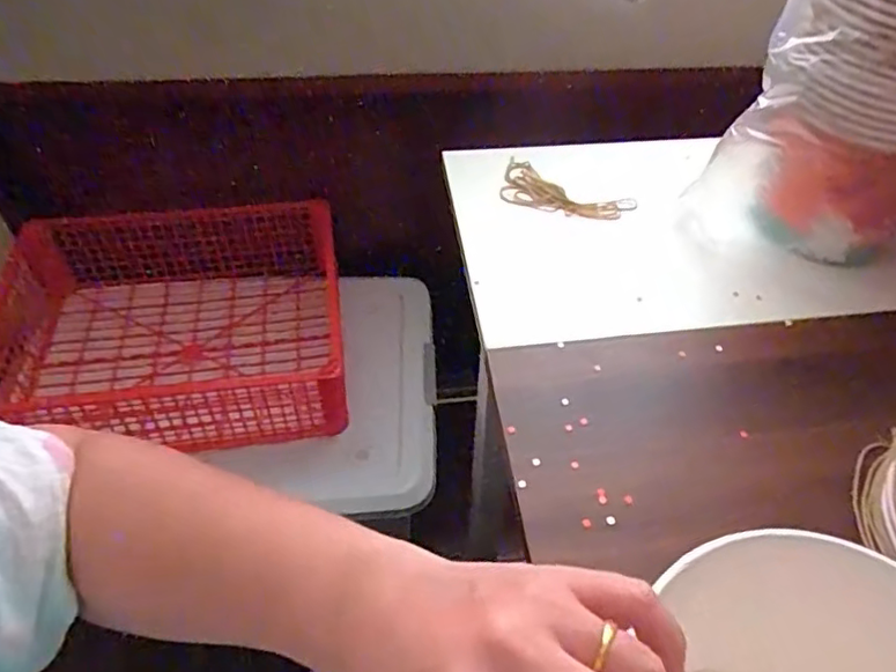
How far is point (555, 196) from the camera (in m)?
0.67
